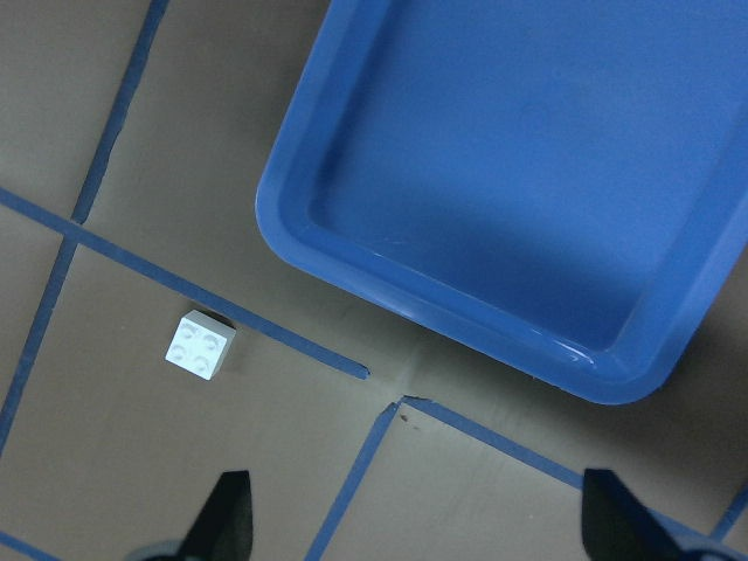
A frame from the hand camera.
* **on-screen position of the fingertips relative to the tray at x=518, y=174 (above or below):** below
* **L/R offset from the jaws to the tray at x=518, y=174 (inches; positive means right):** 3
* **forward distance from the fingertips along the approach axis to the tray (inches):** 7
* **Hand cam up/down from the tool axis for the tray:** up
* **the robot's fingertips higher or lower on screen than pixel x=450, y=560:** higher
